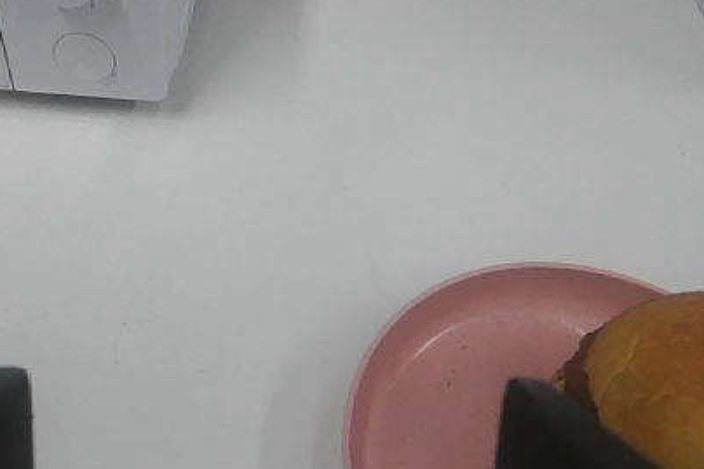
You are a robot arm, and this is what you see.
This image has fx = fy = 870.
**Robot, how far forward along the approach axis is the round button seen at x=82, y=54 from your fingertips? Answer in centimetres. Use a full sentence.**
Projected onto the approach axis, the distance from the fingertips to the round button seen at x=82, y=54 comes to 40 centimetres.

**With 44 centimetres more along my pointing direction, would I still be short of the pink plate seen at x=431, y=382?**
no

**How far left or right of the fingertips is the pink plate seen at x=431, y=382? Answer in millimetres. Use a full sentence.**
The side offset from the fingertips to the pink plate seen at x=431, y=382 works out to 77 millimetres to the right.

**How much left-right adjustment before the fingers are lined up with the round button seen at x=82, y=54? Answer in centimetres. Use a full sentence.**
The left/right gap between the gripper fingers and the round button seen at x=82, y=54 measures 10 centimetres to the left.

